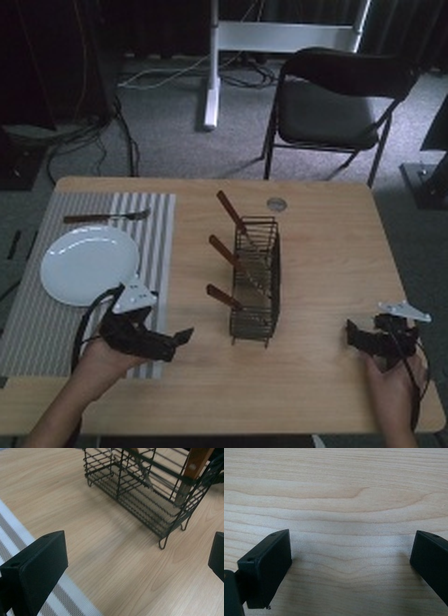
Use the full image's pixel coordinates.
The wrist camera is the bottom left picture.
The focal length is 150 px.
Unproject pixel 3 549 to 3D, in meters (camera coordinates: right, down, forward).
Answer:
(-0.159, 0.025, 0.234)

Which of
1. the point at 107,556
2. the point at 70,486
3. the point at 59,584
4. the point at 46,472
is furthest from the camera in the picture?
the point at 46,472

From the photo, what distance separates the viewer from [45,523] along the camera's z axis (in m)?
0.27

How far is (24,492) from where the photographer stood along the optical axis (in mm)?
310

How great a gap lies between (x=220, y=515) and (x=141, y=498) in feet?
0.55

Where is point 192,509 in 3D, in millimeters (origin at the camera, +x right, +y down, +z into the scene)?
(130, -35, 234)

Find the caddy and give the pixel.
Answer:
(143, 490)

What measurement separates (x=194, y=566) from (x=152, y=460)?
0.554 feet

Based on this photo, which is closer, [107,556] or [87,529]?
[107,556]

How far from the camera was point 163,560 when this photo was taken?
0.23 meters

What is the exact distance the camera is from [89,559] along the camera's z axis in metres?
0.23

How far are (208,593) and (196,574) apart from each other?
0.099 ft

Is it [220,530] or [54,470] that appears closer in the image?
[220,530]

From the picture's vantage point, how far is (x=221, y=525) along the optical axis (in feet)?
0.92

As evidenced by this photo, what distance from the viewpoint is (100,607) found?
0.19m

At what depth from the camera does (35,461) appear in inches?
14.82

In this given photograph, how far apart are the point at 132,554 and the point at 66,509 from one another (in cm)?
14.7

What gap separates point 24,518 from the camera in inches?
10.69
